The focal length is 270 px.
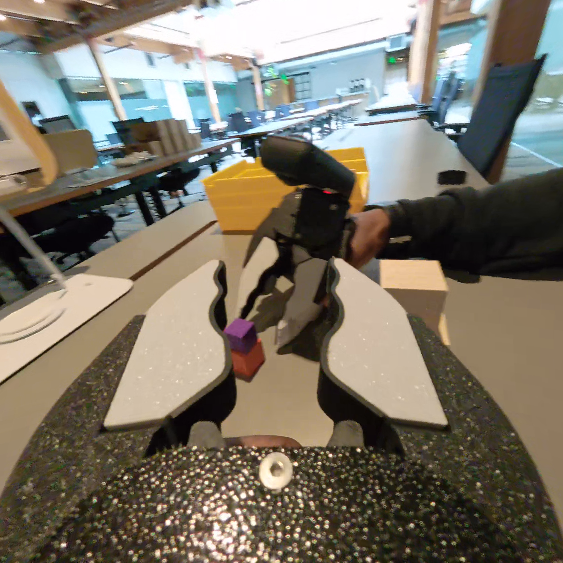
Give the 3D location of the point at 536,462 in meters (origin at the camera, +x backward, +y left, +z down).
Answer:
(-0.162, -0.151, 0.108)

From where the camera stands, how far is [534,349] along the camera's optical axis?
22.9 cm

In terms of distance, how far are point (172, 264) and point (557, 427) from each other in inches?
18.76

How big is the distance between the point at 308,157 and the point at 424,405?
16.6 cm

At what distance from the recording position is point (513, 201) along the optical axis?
29.8 centimetres

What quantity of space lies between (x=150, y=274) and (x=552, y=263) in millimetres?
529

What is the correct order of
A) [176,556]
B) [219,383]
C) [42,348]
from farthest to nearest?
[42,348] > [219,383] > [176,556]

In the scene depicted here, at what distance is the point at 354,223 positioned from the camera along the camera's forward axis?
25.8cm

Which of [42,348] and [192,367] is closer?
[192,367]

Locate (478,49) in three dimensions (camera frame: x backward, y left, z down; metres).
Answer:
(-4.693, -3.297, -3.899)

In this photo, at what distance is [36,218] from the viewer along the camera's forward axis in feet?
4.496

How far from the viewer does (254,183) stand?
0.475 meters

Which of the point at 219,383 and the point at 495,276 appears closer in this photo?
the point at 219,383

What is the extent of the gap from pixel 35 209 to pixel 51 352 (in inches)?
59.98

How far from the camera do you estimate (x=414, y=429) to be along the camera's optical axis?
0.061 metres

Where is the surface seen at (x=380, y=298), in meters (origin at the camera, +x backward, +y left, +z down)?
(-0.102, -0.037, 0.006)

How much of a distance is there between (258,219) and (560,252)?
1.368ft

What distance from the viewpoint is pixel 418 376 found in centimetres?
7.3

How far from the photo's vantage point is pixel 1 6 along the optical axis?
4.482 metres

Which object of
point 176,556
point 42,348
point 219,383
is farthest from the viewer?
point 42,348

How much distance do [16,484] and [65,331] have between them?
0.351 meters

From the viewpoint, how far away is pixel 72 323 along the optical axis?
13.49 inches

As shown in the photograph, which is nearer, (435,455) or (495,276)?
(435,455)
